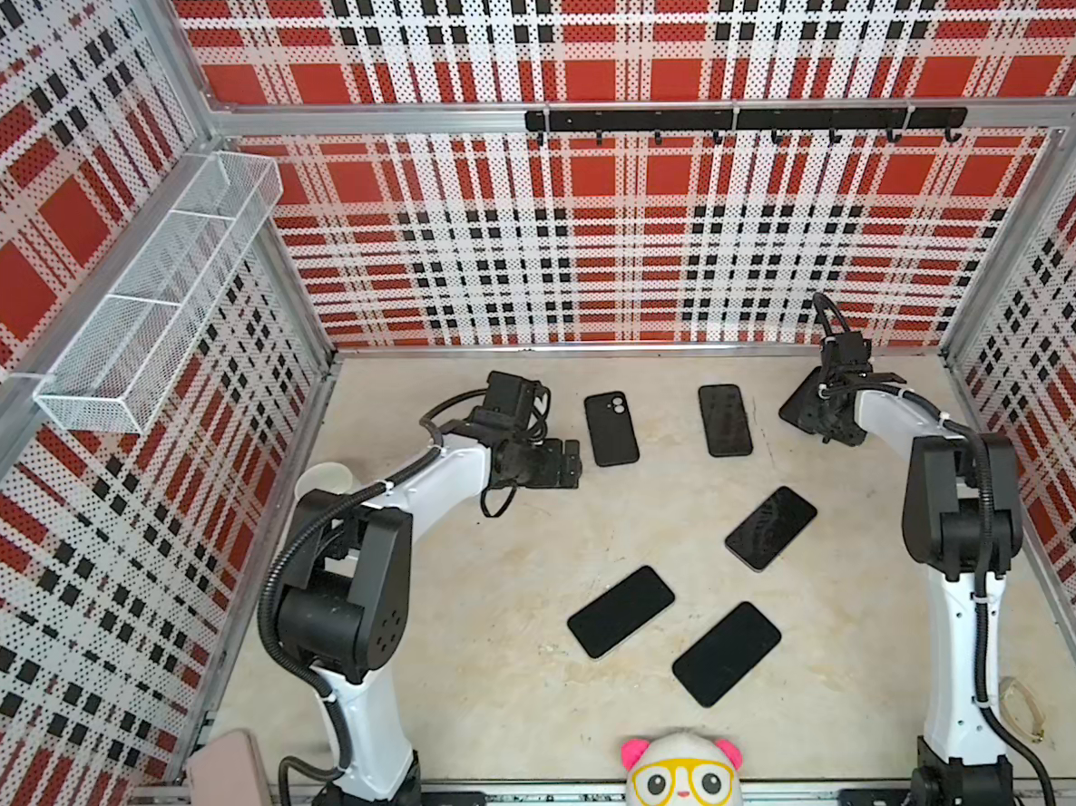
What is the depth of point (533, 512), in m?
1.02
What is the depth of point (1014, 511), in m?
0.64
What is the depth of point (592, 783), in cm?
78.2
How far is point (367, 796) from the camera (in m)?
0.63
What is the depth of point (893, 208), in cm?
105.9
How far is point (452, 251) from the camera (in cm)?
111.8
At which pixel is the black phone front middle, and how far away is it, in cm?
(642, 594), 93.0 cm
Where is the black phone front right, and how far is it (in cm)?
(742, 636), 89.5 cm
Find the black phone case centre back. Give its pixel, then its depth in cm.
(614, 439), 110.0 cm
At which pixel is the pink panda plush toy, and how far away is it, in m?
(683, 792), 0.702 m
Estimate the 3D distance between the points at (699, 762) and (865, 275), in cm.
83.7
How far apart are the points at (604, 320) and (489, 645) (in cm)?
63.7
